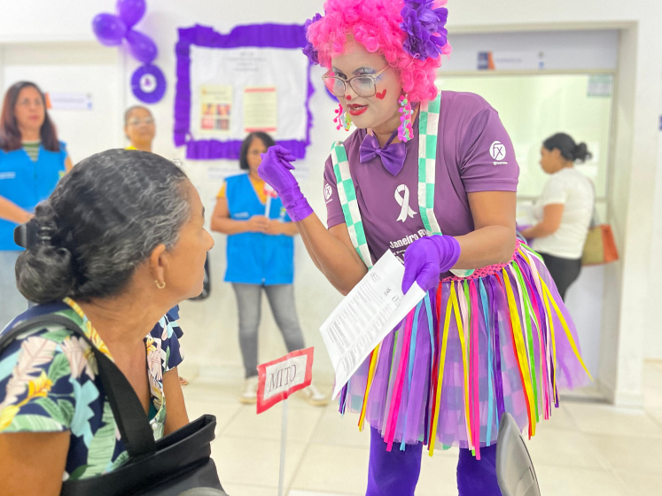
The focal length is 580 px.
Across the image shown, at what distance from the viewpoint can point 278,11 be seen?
3.54 meters

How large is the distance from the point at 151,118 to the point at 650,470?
324 centimetres

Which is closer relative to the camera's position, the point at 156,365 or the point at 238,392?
the point at 156,365

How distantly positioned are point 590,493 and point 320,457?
1.16 metres

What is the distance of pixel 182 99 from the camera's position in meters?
3.67

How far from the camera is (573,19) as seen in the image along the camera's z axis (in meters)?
3.26

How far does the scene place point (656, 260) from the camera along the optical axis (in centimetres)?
424

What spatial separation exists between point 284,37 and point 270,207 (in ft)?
3.43

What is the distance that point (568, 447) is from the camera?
287 centimetres

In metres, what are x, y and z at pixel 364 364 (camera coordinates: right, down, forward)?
(0.08, 0.29, 1.45)

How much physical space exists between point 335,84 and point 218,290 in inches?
103

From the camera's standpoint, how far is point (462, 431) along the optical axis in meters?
1.36

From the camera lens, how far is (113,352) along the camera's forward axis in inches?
37.6

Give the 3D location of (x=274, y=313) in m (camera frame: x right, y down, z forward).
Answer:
(-0.34, 0.40, 3.52)

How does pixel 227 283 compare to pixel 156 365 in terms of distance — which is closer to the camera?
pixel 156 365

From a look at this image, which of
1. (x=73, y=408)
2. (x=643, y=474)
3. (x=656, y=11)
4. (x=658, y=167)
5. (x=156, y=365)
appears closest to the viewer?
(x=73, y=408)

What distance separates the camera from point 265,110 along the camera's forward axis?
3.63 m

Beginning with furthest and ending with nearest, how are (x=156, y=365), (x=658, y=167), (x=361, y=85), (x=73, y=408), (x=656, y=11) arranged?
(x=658, y=167) → (x=656, y=11) → (x=361, y=85) → (x=156, y=365) → (x=73, y=408)

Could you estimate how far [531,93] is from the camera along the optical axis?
3.68 meters

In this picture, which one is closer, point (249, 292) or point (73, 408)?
point (73, 408)

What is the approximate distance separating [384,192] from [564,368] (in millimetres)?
670

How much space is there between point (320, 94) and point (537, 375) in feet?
8.48

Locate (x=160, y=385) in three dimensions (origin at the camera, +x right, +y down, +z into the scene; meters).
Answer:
(-0.31, 0.25, 1.07)
